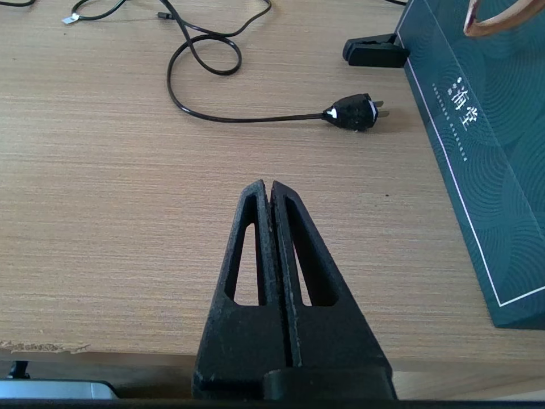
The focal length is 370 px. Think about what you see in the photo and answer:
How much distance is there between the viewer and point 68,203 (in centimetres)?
28.1

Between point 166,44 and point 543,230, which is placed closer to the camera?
point 543,230

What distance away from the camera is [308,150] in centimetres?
33.8

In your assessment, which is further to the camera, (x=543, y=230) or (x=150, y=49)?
(x=150, y=49)

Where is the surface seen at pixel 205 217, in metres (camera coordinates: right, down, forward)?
(-0.054, 0.011, 0.290)

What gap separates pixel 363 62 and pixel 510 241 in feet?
0.759

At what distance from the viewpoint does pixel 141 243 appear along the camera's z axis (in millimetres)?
272

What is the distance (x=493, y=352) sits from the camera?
0.266m

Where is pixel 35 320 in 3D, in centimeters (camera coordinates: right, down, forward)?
(-16.2, 7.9, 23.4)

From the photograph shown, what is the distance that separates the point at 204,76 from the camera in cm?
36.9

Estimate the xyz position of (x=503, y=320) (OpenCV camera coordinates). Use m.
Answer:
(0.161, 0.081, 0.269)

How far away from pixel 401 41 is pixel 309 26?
102mm

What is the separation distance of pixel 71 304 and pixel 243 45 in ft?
1.016

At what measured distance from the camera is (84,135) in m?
0.315

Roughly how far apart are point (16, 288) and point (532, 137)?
0.366 metres

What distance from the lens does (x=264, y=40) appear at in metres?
0.406

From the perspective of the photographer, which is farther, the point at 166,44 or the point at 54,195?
the point at 166,44

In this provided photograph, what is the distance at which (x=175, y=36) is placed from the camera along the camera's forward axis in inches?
15.49

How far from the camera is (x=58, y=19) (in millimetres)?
387

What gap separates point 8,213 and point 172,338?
168 mm

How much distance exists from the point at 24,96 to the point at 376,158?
0.338m
